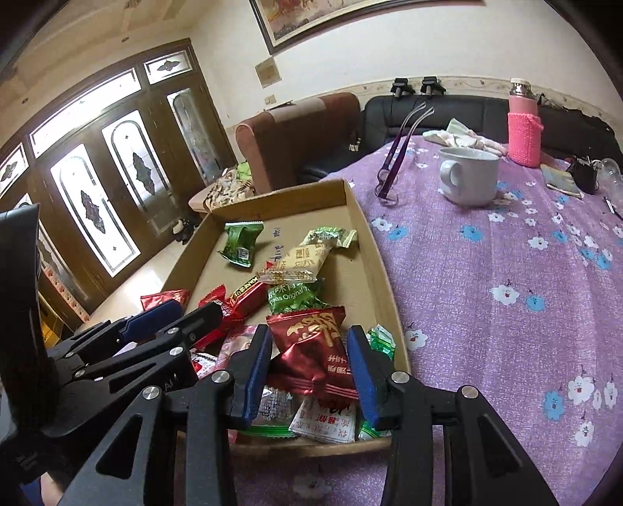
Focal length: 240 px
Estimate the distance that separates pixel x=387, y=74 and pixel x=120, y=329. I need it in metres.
1.948 metres
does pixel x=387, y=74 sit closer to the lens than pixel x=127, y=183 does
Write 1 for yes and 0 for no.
1
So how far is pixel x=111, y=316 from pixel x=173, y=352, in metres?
roughly 2.812 metres
